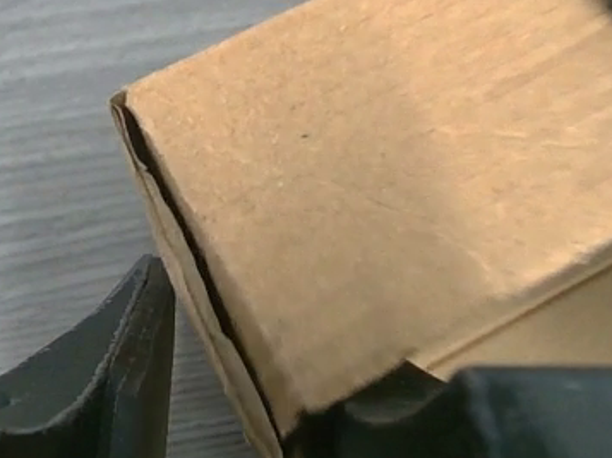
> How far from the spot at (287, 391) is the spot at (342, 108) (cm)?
3.5 cm
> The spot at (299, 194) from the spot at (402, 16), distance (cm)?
2.9 cm
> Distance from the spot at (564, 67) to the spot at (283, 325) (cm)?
4.6 cm
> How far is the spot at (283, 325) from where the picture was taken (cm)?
7.5 cm
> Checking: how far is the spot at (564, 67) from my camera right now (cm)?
8.4 cm
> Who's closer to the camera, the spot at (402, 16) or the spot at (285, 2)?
the spot at (402, 16)
